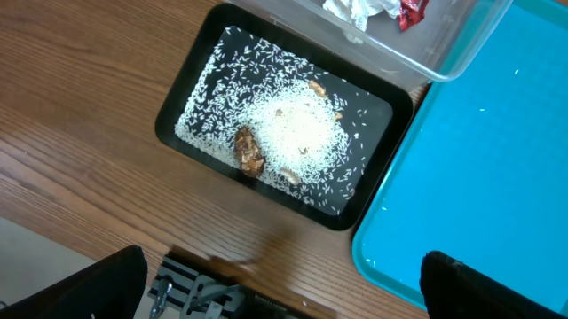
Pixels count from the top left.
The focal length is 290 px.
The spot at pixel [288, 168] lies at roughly 37.9 cm from the camera.
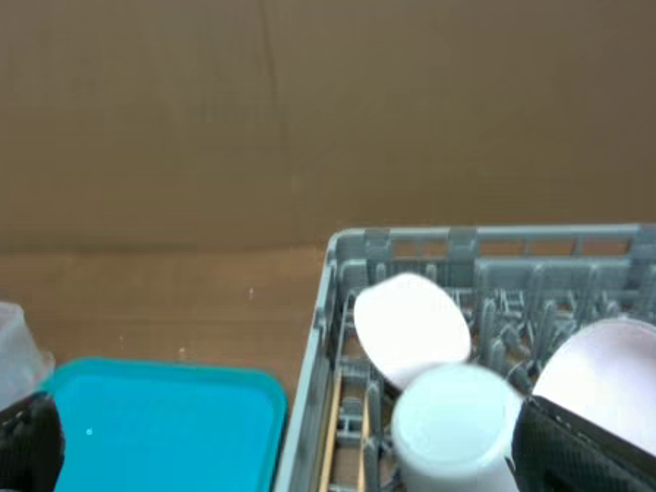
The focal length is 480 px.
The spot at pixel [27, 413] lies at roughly 7.9 cm from the camera.
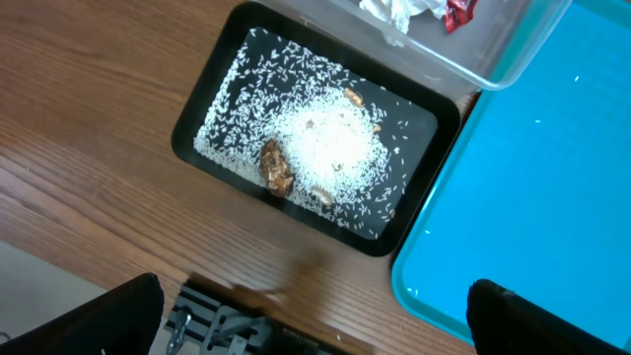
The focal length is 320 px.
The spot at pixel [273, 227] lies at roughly 38.1 cm from the camera.
